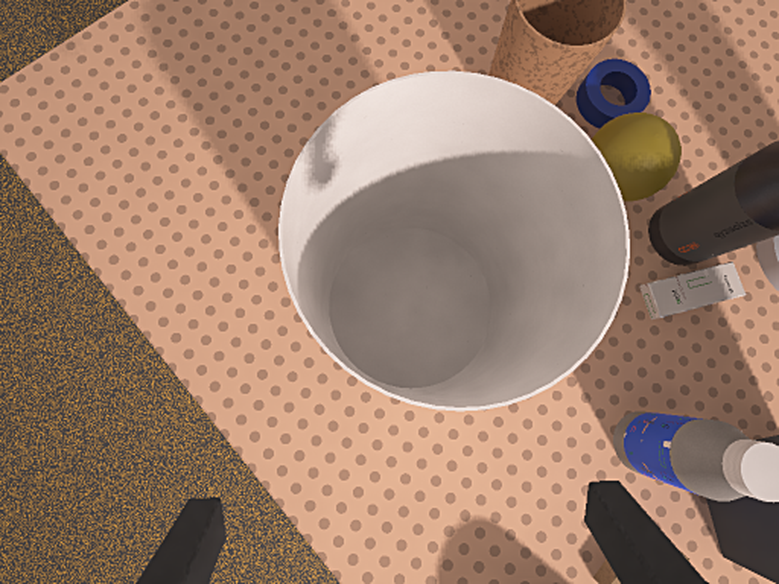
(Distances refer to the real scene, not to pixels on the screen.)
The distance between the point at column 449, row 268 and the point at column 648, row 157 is 16.2 centimetres.
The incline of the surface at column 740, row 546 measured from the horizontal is 90°.
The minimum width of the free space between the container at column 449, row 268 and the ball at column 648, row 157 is 10.6 centimetres.
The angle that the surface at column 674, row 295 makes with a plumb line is 90°.
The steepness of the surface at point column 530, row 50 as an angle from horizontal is 87°.
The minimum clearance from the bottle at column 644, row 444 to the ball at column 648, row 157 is 16.1 centimetres.
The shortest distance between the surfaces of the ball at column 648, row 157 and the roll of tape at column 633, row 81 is 1.2 centimetres.
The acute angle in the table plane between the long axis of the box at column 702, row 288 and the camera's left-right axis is 15°.
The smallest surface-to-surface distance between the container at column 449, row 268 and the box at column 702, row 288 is 12.3 centimetres.
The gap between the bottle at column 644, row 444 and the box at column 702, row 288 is 7.3 centimetres.
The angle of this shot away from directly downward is 11°.
